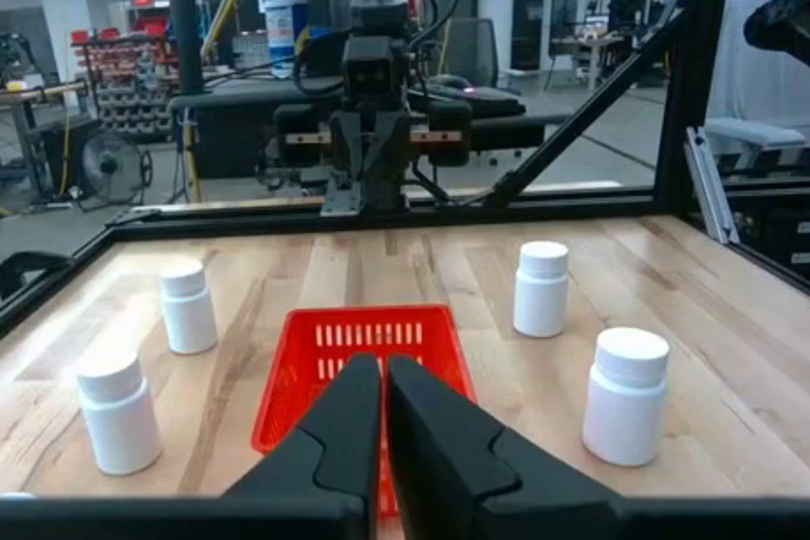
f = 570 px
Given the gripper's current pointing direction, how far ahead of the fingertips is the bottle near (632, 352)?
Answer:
Around 13.9 cm to go.
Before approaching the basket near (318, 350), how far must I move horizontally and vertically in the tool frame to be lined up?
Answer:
The gripper should go 1.8 cm to the left and 10.4 cm down.
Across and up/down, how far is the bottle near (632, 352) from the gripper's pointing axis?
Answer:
To line the gripper up with the bottle near (632, 352) in its own frame, it should move 12.9 cm to the right and 6.6 cm down.
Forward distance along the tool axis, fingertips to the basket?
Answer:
21.5 cm forward.
